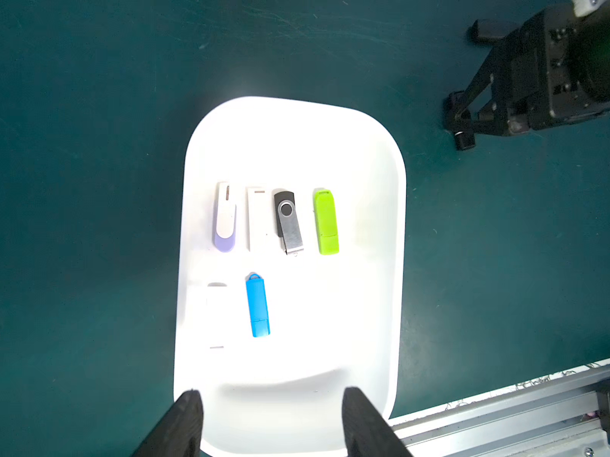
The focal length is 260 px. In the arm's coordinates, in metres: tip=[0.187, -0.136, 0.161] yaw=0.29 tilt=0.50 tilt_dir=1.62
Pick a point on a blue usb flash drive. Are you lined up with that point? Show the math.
Blue usb flash drive: at (254, 284)
Spot straight below the gripper: (254, 299)
Gap right in the picture: about 0.000 m
Gap up in the picture: about 0.013 m
Picture right, in the arm's axes = (cos(yaw), sin(yaw)) = (cos(0.29), sin(0.29)) = (0.958, 0.286)
Picture up, in the arm's axes = (-sin(yaw), cos(yaw)) = (-0.286, 0.958)
Move = gap right * picture right + gap up * picture up = 0.000 * (0.958, 0.286) + 0.013 * (-0.286, 0.958) = (-0.004, 0.012) m
Target = tip + move = (0.187, -0.136) + (-0.004, 0.012) = (0.183, -0.124) m
Distance to move = sqrt((-0.004)^2 + 0.012^2) = 0.013 m
Lined up (within 0.02 m)? 0.013 < 0.02, so yes
